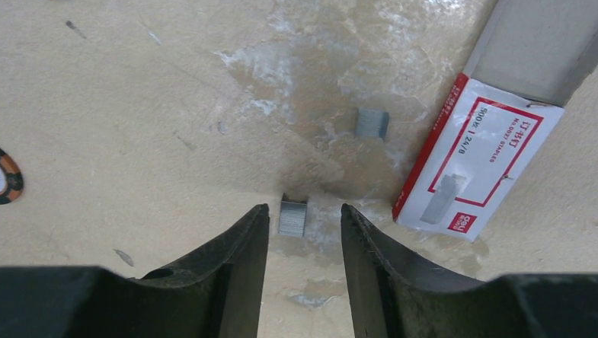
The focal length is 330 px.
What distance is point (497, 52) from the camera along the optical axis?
121 millimetres

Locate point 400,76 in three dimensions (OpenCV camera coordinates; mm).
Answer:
(40, -37, 130)

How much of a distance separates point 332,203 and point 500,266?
0.10m

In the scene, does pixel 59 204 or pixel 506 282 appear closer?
pixel 506 282

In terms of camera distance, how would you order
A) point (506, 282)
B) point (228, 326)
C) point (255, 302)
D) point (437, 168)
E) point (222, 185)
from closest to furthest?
point (506, 282), point (228, 326), point (255, 302), point (437, 168), point (222, 185)

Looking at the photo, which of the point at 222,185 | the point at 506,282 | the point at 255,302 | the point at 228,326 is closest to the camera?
the point at 506,282

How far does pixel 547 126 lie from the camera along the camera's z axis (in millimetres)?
122

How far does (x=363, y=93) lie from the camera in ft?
0.44

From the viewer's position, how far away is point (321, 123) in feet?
0.47

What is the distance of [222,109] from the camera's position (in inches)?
5.69

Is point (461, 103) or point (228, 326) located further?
point (461, 103)

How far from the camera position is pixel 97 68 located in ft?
0.46

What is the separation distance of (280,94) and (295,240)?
79mm

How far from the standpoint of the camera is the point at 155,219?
17.8 centimetres

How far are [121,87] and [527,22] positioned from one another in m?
0.16

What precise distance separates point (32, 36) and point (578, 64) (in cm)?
21.6

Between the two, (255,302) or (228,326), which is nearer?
(228,326)

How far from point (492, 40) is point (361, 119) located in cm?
5.6

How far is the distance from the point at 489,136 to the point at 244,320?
0.11 m

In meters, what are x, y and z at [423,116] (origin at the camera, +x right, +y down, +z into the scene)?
(0.052, -0.022, 0.136)

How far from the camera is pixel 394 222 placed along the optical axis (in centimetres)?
16.3

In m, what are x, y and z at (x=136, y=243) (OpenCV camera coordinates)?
(-0.092, 0.043, 0.188)

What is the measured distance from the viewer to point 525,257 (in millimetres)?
165
